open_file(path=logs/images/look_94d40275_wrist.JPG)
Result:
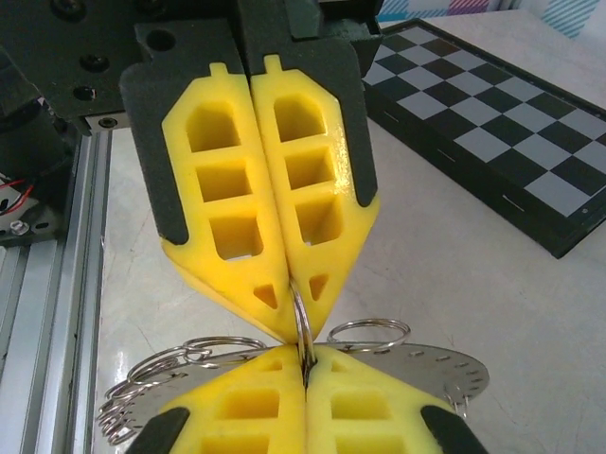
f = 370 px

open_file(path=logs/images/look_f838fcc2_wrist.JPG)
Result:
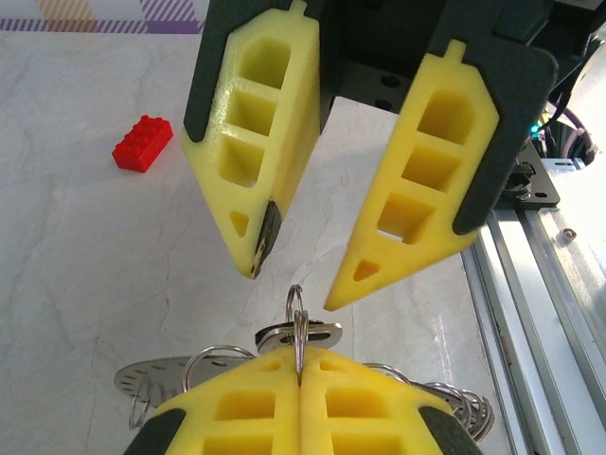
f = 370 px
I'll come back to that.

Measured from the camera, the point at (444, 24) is 7.7 centimeters away.
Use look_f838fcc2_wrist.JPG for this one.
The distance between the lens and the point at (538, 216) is 33.5 centimeters.
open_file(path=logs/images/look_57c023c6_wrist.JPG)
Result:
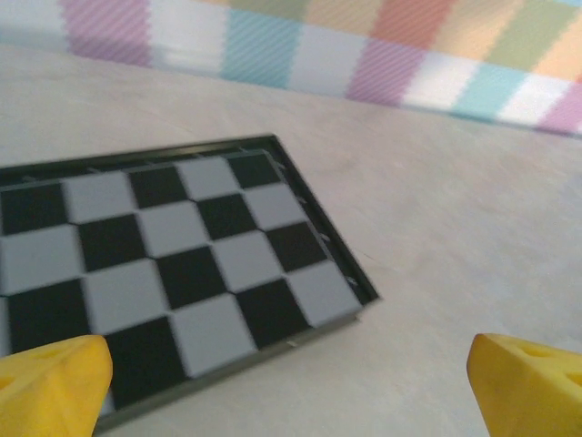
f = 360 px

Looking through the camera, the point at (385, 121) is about 48.0 centimeters away.
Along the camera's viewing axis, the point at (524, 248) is 39.1 centimeters out.
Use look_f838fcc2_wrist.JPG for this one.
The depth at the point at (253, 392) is 7.2 centimeters.
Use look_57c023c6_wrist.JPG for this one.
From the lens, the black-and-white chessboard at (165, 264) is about 23.0 centimeters away.
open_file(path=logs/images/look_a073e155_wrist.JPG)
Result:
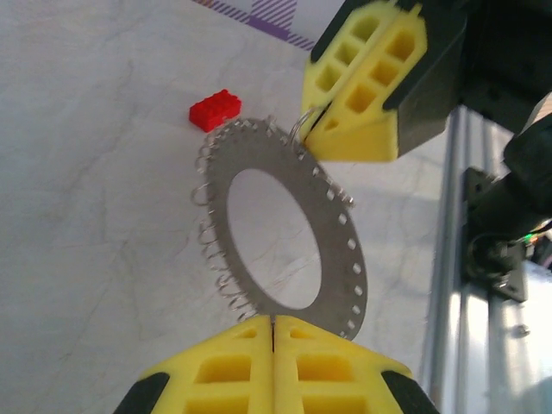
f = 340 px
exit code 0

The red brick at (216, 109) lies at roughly 41.1 centimeters from the camera.
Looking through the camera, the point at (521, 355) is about 31.8 centimeters away.
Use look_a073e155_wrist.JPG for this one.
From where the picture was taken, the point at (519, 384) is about 29.9 centimeters away.
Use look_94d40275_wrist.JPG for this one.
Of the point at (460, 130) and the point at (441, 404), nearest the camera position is the point at (441, 404).
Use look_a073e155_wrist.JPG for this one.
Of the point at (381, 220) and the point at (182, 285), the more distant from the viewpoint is the point at (381, 220).
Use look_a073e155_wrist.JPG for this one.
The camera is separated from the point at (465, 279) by 36.1 centimeters.
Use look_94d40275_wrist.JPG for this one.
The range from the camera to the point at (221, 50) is 8.4 centimeters.
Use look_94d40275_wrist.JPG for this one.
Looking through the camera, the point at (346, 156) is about 8.8 centimeters away.
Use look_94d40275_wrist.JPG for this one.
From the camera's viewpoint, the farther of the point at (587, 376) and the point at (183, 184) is the point at (587, 376).
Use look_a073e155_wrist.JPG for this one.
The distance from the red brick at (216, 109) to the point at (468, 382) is 38.0 centimeters.
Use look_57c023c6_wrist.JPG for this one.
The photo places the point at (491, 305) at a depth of 33.0 centimeters.
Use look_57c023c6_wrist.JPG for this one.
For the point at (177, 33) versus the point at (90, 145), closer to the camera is the point at (90, 145).
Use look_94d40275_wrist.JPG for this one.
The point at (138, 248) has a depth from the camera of 32.4 centimeters.
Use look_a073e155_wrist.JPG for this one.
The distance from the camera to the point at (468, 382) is 29.1 centimeters.
